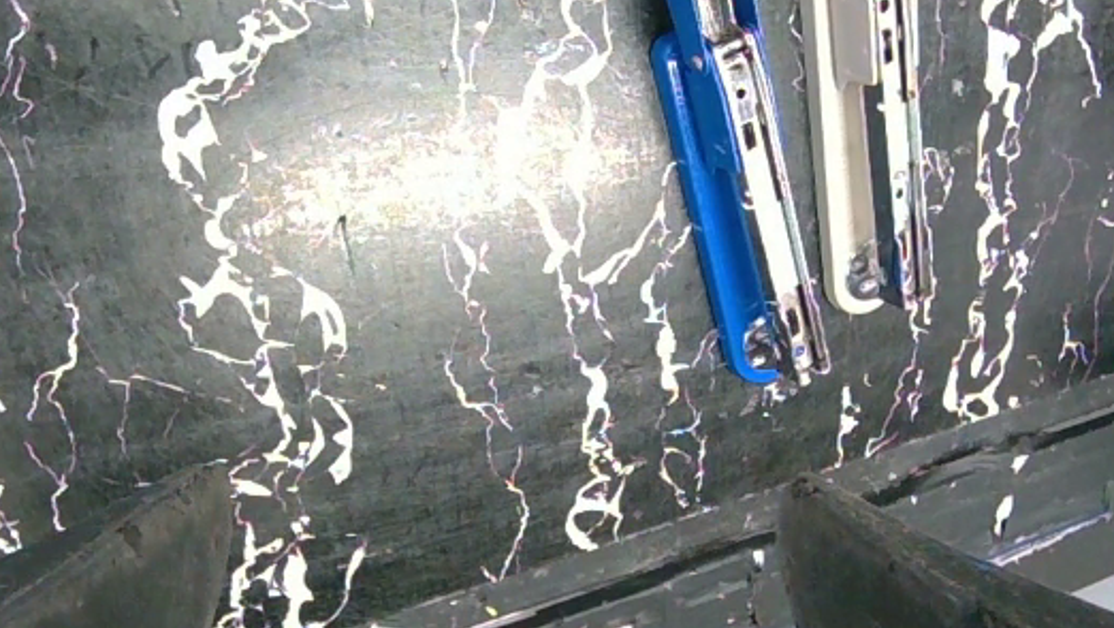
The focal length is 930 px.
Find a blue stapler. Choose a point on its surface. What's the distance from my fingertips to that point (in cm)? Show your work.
Where the fingertips would meet: pixel (499, 488), depth ≈ 14.9 cm
Blue stapler: pixel (715, 97), depth ≈ 31.2 cm
Ahead = object depth - fingertip depth = 31.2 - 14.9 = 16.3 cm
Right of the fingertips ≈ 7.1 cm
Down from the fingertips ≈ -11.3 cm
Straight-line distance = sqrt(ahead^2 + right^2 + down^2) = sqrt(16.3^2 + 7.1^2 + (-11.3)^2) = 21.1 cm
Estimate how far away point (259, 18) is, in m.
0.273
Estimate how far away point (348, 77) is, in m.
0.290
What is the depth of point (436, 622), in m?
0.398
